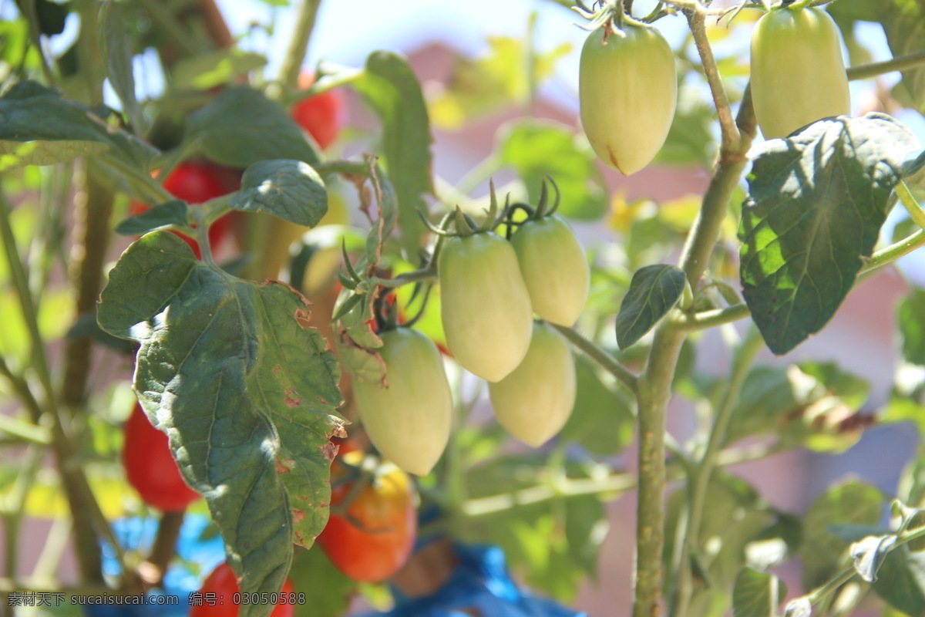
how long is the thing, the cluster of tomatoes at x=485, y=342 8.3 centimetres.
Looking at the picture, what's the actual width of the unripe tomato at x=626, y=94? 2.6 centimetres.
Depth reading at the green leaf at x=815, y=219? 30.4 centimetres.
